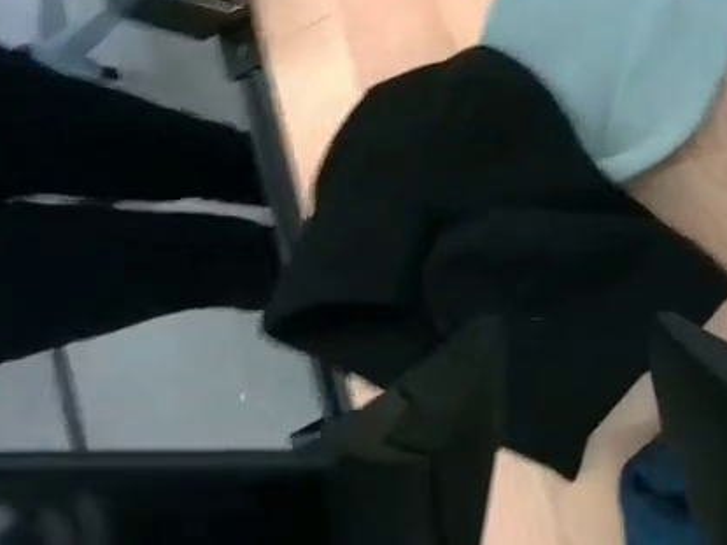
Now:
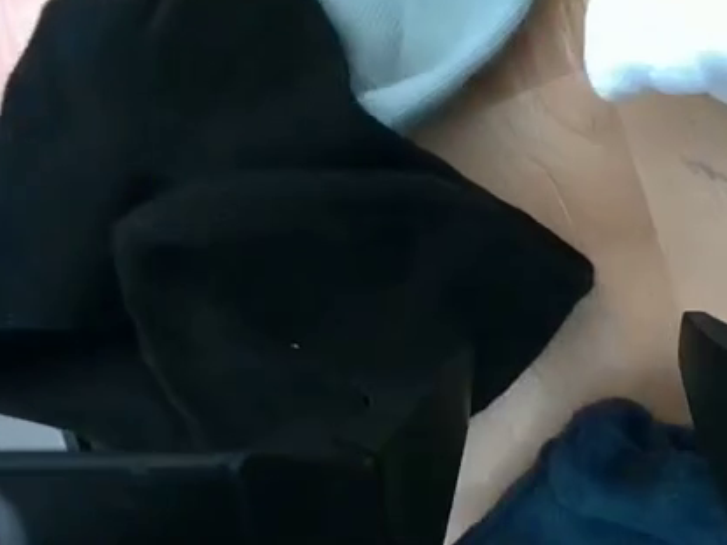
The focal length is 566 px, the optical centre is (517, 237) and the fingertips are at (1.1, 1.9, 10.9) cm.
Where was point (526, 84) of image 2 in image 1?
[691, 155]
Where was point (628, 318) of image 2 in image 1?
out of view
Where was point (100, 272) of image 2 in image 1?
[417, 271]
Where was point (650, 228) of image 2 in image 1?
out of view
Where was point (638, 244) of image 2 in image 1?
out of view
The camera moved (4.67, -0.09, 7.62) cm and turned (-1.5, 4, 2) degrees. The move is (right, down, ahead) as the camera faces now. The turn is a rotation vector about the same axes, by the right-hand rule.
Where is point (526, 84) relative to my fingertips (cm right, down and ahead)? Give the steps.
In image 1: (691, 155)
Lens distortion: small
Corrected for the turn = (691, 155) rotated by (1.5, -4, -2) degrees = (646, 136)
Disparity in x = 646 - 526 = 120 px
Pixels from centre = 646 - 517 = 129 px
Depth = (focal length * move right - pixels from centre * move ahead) / disparity = (566 * 4.67 - 129 * 7.62) / 120 = (2643.22 - 982.98) / 120 = 1660.24 / 120 = 13.8 cm
Right of the camera = (x - centre x) * depth / focal length = (526 - 517) * 13.8 / 566 = 0.2 cm
Down from the camera = (y - centre y) * depth / focal length = (84 - 237) * 13.8 / 566 = -3.7 cm
Offset = (right, down, depth) - fingertips = (0.2, -3.7, 13.8) - (1.1, 1.9, 10.9) = (-0.9, -5.6, 2.9) cm
Is that point where the fingertips would close? no
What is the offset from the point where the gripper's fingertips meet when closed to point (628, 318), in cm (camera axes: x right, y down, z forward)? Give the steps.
In image 1: out of view, so can't triangulate
Depth by eye ~ 13.6 cm
Right of the camera = (x - centre x) * depth / focal length = (628 - 517) * 13.6 / 566 = 2.7 cm
Down from the camera = (y - centre y) * depth / focal length = (318 - 237) * 13.6 / 566 = 1.9 cm
Offset = (right, down, depth) - fingertips = (2.7, 1.9, 13.6) - (1.1, 1.9, 10.9) = (1.6, 0.0, 2.7) cm
Is that point where the fingertips would close? no
